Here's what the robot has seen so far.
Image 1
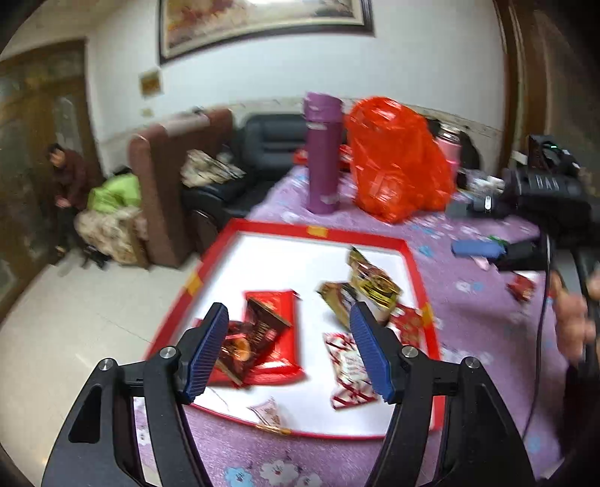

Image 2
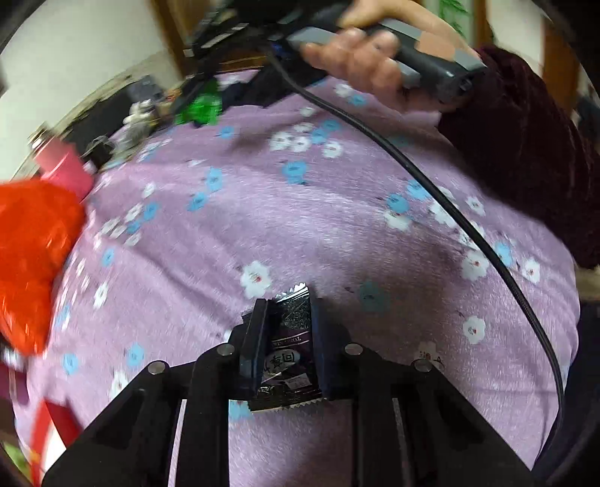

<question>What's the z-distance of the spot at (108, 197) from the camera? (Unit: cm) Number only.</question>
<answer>25.1</answer>
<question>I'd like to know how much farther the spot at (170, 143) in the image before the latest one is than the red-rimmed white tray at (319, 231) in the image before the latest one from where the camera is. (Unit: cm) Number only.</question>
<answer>72.3</answer>
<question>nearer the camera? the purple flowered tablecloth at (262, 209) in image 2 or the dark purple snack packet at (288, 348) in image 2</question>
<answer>dark purple snack packet</answer>
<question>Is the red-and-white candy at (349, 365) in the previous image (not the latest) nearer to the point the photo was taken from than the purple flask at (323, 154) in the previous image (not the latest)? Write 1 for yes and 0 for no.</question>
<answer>1</answer>
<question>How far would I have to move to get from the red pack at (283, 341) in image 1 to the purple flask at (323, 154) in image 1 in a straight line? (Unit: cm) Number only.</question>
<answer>29.9</answer>
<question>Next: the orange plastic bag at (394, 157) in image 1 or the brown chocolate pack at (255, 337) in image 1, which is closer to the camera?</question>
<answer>brown chocolate pack</answer>
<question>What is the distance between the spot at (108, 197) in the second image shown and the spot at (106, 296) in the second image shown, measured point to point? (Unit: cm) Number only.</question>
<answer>17.4</answer>
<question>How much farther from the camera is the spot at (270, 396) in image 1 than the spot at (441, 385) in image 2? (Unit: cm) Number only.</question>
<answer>10.9</answer>
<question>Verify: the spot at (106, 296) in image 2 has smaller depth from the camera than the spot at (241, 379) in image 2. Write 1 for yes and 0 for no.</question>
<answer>0</answer>
